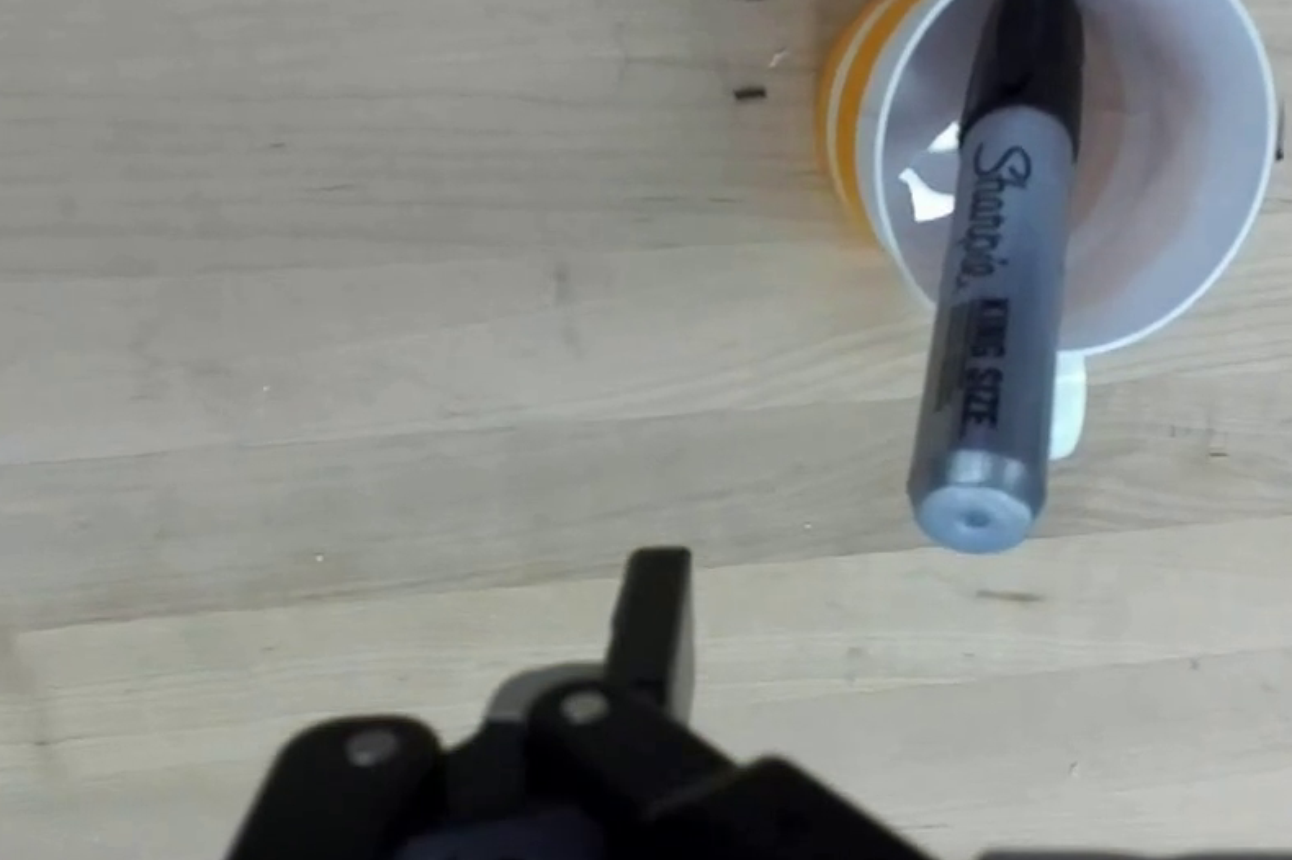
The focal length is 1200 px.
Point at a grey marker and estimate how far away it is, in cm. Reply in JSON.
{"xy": [978, 461], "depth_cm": 17.3}
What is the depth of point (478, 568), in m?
0.304
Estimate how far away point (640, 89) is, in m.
0.271
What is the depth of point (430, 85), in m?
0.264
